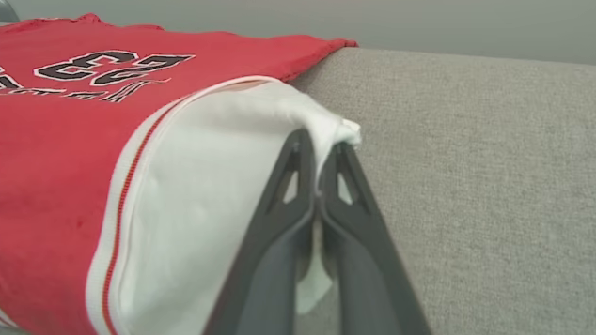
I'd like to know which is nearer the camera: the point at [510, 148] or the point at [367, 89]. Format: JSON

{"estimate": "point at [510, 148]"}

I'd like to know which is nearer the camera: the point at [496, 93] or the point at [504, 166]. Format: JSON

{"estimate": "point at [504, 166]"}

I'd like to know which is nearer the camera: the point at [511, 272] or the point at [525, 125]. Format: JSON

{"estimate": "point at [511, 272]"}

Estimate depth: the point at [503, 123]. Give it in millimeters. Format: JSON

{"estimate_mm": 303}

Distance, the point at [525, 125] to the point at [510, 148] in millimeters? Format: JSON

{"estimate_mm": 28}

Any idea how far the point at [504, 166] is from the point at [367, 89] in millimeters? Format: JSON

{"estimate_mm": 111}

